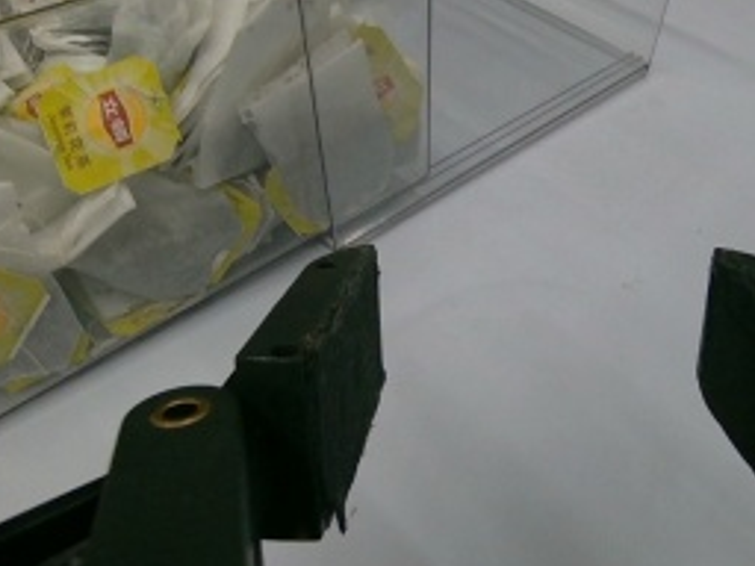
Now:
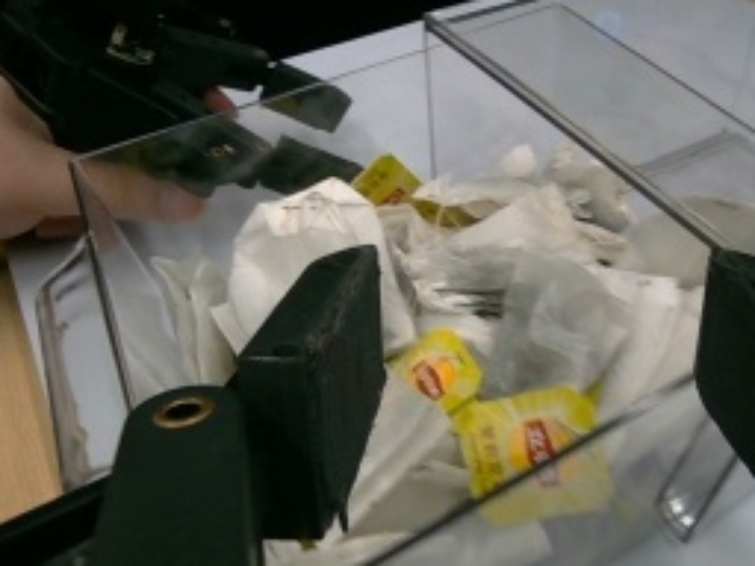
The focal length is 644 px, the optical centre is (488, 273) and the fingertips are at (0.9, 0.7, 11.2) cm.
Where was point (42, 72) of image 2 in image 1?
out of view
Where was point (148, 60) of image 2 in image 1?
out of view
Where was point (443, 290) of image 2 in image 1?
[58, 30]
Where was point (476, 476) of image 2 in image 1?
[59, 154]
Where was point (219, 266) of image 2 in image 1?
out of view
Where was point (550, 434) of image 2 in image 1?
[122, 101]
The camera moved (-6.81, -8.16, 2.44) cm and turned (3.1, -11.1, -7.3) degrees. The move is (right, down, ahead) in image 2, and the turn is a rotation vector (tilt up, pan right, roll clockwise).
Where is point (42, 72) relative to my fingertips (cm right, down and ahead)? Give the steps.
Match in image 1: out of view, so can't triangulate
Depth: about 23.0 cm
Right of the camera: about -16.1 cm
Down from the camera: about -7.3 cm
From the fingertips = (right, down, depth) - fingertips = (-16.1, -7.3, 23.0) - (0.9, 0.7, 11.2) = (-17.0, -8.0, 11.8) cm
Between the fingers? no
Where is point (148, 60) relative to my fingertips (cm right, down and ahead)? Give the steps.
Match in image 1: out of view, so can't triangulate
Depth: about 24.4 cm
Right of the camera: about -13.0 cm
Down from the camera: about -8.2 cm
From the fingertips = (right, down, depth) - fingertips = (-13.0, -8.2, 24.4) - (0.9, 0.7, 11.2) = (-13.9, -8.9, 13.2) cm
Between the fingers? no
